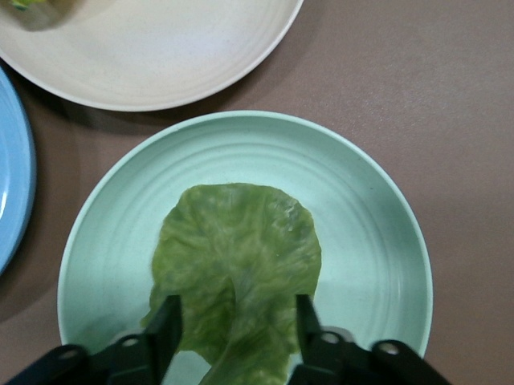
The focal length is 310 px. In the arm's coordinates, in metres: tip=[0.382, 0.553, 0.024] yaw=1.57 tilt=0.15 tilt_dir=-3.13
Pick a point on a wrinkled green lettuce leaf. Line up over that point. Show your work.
Wrinkled green lettuce leaf: pixel (238, 250)
Spot straight below the gripper: (238, 306)
Offset right in the image ≈ 0.000 m
Offset up in the image ≈ 0.028 m
Image right, in the arm's axes = (cos(yaw), sin(yaw)) = (cos(1.57), sin(1.57)) = (0.001, 1.000)
Image up, in the arm's axes = (-sin(yaw), cos(yaw)) = (-1.000, 0.001)
Move = offset right × image right + offset up × image up = 0.000 × (0.001, 1.000) + 0.028 × (-1.000, 0.001) = (-0.028, 0.000) m
Goal = tip + move = (0.382, 0.553) + (-0.028, 0.000) = (0.354, 0.553) m
Length of the move = √((-0.028)² + 0.000²) = 0.028 m
Lined up before moving (within 0.02 m)? 0.028 ≥ 0.02, so no
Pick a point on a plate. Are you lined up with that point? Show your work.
Plate: pixel (127, 55)
Spot straight below the gripper: (238, 306)
Offset right in the image ≈ -0.066 m
Offset up in the image ≈ 0.144 m
Image right, in the arm's axes = (cos(yaw), sin(yaw)) = (cos(1.57), sin(1.57)) = (0.001, 1.000)
Image up, in the arm's axes = (-sin(yaw), cos(yaw)) = (-1.000, 0.001)
Move = offset right × image right + offset up × image up = -0.066 × (0.001, 1.000) + 0.144 × (-1.000, 0.001) = (-0.144, -0.066) m
Goal = tip + move = (0.382, 0.553) + (-0.144, -0.066) = (0.238, 0.487) m
Length of the move = √((-0.144)² + (-0.066)²) = 0.158 m
Lined up (within 0.02 m)? 0.158 ≥ 0.02, so no
